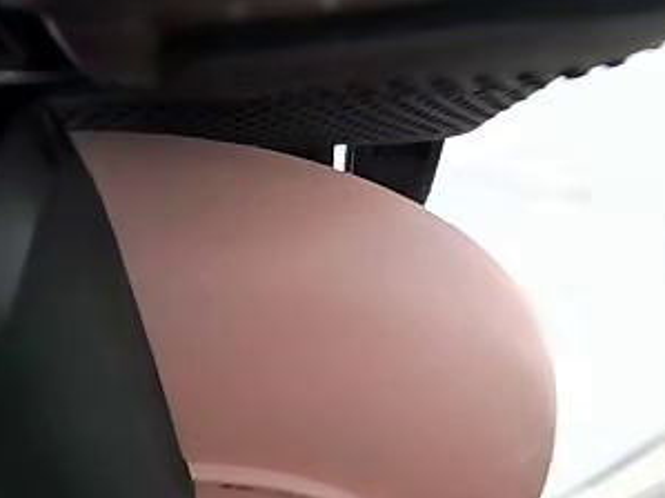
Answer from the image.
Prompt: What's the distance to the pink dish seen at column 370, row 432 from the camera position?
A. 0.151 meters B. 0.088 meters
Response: B

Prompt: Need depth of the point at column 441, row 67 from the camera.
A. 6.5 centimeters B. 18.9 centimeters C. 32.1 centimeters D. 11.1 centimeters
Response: A

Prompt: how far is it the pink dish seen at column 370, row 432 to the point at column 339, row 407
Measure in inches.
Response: 0.2 inches

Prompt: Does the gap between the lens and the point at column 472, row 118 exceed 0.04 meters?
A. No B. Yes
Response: B

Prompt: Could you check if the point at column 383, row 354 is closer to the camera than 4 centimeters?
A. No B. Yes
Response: A

